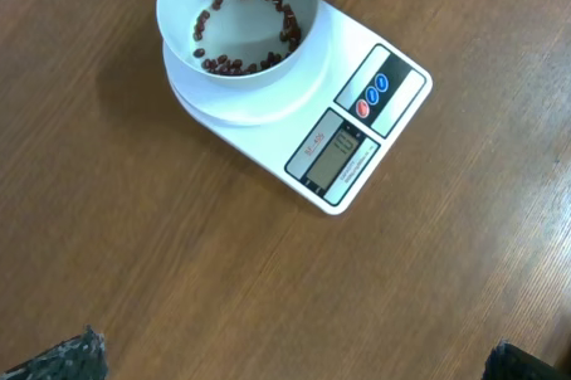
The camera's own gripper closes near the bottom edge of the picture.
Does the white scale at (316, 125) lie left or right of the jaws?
right
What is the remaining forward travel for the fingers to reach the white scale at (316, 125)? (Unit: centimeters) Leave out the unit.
27.6
